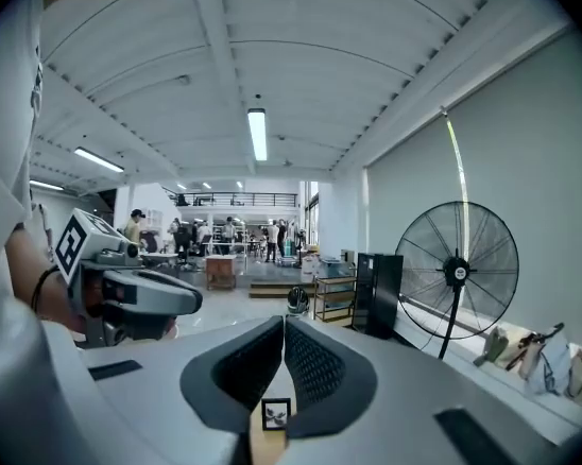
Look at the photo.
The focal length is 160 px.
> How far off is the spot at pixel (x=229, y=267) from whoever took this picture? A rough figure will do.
About 3.3 m.
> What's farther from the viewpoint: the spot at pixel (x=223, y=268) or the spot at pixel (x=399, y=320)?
The spot at pixel (x=223, y=268) lies farther out.
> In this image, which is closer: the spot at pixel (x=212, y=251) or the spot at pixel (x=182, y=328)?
The nearer one is the spot at pixel (x=182, y=328).
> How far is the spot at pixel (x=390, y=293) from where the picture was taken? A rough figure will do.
Somewhere near 1.6 m.
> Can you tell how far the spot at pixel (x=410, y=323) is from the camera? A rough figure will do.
About 1.4 m.
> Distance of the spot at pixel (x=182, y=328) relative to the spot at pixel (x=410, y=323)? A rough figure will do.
Estimated: 2.8 m.
